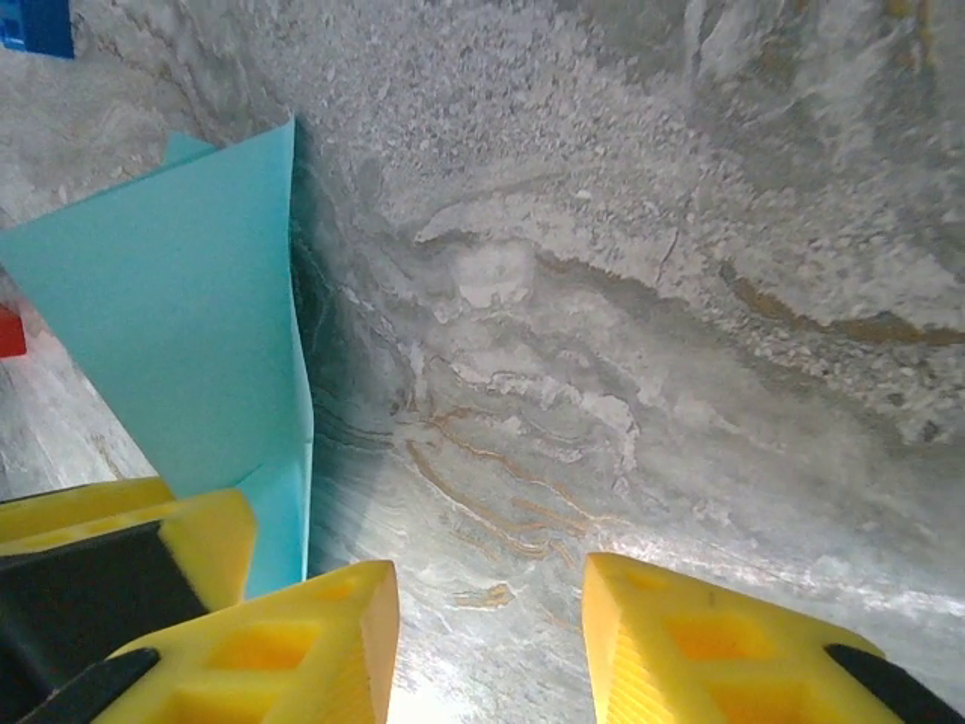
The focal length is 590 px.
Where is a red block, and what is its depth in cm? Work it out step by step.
Position in the image: (11, 328)
Edges: (13, 312), (13, 356)
Size in the image = 356 − 312 = 44 px
True size ≈ 3.3 cm
Distance = focal length × true size ÷ size in the image = 590 × 3.3 ÷ 44 = 44.2 cm
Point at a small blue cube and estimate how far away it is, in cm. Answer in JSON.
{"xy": [35, 26], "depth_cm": 26.5}
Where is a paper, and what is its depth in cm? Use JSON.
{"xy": [159, 278], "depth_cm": 17.3}
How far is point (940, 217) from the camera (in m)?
0.088
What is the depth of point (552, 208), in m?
0.130
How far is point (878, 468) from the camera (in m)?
0.099
